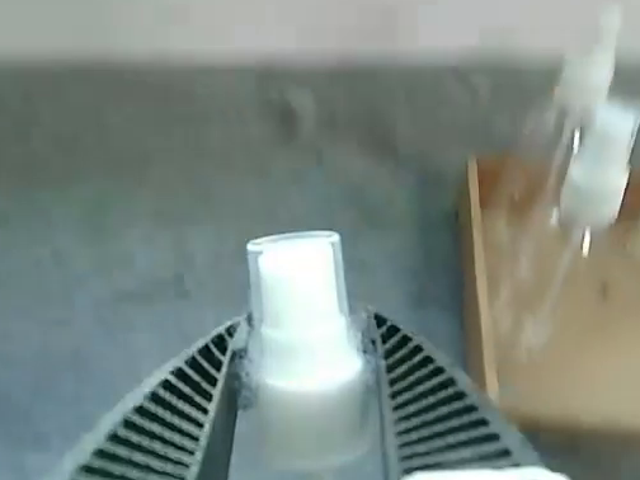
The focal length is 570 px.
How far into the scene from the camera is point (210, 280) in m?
0.344

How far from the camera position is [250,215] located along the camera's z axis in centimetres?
37.0

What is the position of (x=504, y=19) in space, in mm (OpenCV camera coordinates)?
(138, -165, 439)

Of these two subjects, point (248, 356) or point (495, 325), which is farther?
point (495, 325)

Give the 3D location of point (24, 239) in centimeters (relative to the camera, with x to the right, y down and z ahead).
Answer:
(-18.8, 0.0, 35.9)

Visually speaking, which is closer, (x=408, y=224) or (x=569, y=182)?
(x=569, y=182)

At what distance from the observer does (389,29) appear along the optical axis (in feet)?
1.450

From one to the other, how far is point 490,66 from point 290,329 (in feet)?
1.260

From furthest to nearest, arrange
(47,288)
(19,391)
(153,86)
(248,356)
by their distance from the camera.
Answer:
(153,86)
(47,288)
(19,391)
(248,356)

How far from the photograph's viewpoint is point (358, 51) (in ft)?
1.488

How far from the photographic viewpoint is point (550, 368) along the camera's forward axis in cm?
31.5

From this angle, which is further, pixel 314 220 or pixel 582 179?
pixel 314 220

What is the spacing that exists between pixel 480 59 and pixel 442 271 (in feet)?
0.631

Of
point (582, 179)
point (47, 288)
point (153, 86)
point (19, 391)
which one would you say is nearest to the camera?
point (582, 179)

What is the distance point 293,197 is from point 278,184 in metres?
0.015

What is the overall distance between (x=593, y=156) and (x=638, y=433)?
0.441 feet

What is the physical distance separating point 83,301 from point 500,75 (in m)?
0.334

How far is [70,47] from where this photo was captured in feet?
1.459

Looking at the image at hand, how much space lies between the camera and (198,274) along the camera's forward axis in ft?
1.134

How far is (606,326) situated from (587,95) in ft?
0.442

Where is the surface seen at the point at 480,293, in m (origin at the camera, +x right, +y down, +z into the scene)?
(0.082, 0.028, 0.296)

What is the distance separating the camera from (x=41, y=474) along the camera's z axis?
11.17 inches

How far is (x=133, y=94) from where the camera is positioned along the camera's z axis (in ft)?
1.406
